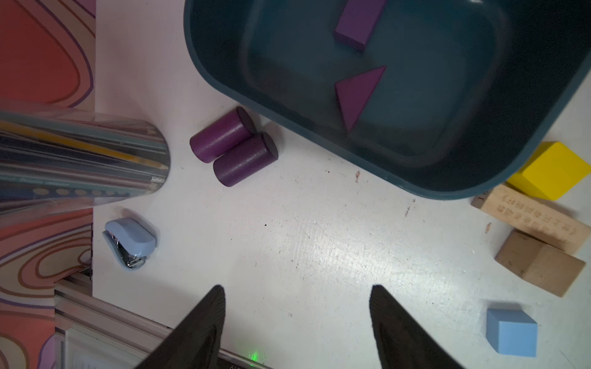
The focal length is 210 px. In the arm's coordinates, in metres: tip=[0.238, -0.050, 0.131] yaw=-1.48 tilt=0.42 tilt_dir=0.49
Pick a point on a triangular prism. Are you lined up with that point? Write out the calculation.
Triangular prism: pixel (354, 89)
Where the gripper would land: (316, 222)
Offset right in the picture ≈ 0.032 m
Offset up in the picture ≈ 0.113 m
Picture right, in the arm's axes = (cos(yaw), sin(yaw)) = (cos(-1.48), sin(-1.48)) = (0.091, -0.996)
Picture up, in the arm's axes = (-sin(yaw), cos(yaw)) = (0.996, 0.091)
Move = offset right · picture right + offset up · picture up = 0.032 · (0.091, -0.996) + 0.113 · (0.996, 0.091) = (0.115, -0.022) m
Target = tip + move = (0.238, -0.050) + (0.115, -0.022) = (0.353, -0.072) m
Length of the move = √(0.115² + (-0.022)²) = 0.117 m
Lined up (within 0.02 m)? 0.117 ≥ 0.02, so no
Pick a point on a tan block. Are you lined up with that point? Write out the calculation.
Tan block: pixel (493, 201)
Where the gripper would land: (316, 222)
Offset right in the picture ≈ 0.147 m
Offset up in the picture ≈ 0.028 m
Picture right, in the arm's axes = (cos(yaw), sin(yaw)) = (cos(-1.48), sin(-1.48)) = (0.091, -0.996)
Picture up, in the arm's axes = (-sin(yaw), cos(yaw)) = (0.996, 0.091)
Move = offset right · picture right + offset up · picture up = 0.147 · (0.091, -0.996) + 0.028 · (0.996, 0.091) = (0.041, -0.144) m
Target = tip + move = (0.238, -0.050) + (0.041, -0.144) = (0.279, -0.194) m
Length of the move = √(0.041² + (-0.144)²) = 0.150 m
Lined up (within 0.02 m)? 0.150 ≥ 0.02, so no
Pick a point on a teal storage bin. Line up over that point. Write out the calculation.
Teal storage bin: pixel (489, 64)
Where the gripper would land: (316, 222)
Offset right in the picture ≈ 0.142 m
Offset up in the picture ≈ 0.133 m
Picture right, in the arm's axes = (cos(yaw), sin(yaw)) = (cos(-1.48), sin(-1.48)) = (0.091, -0.996)
Picture up, in the arm's axes = (-sin(yaw), cos(yaw)) = (0.996, 0.091)
Move = offset right · picture right + offset up · picture up = 0.142 · (0.091, -0.996) + 0.133 · (0.996, 0.091) = (0.145, -0.129) m
Target = tip + move = (0.238, -0.050) + (0.145, -0.129) = (0.383, -0.179) m
Length of the move = √(0.145² + (-0.129)²) = 0.194 m
Already lined up (within 0.02 m)? 0.194 ≥ 0.02, so no
